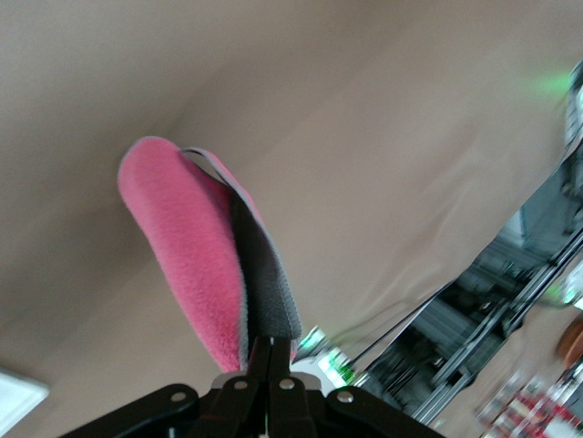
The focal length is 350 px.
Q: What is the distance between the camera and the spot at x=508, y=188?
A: The z-distance from the camera to the spot at x=508, y=188 is 87.9 centimetres.
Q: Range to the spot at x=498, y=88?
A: Along the camera's viewing axis, the spot at x=498, y=88 is 70.2 centimetres out.
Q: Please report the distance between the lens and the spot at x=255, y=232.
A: The estimated depth of the spot at x=255, y=232 from the camera is 21.6 centimetres.
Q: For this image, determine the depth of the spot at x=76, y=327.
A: The spot at x=76, y=327 appears at a camera distance of 44.6 centimetres.
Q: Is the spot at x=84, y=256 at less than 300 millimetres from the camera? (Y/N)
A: N
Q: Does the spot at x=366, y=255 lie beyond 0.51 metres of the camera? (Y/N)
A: Y
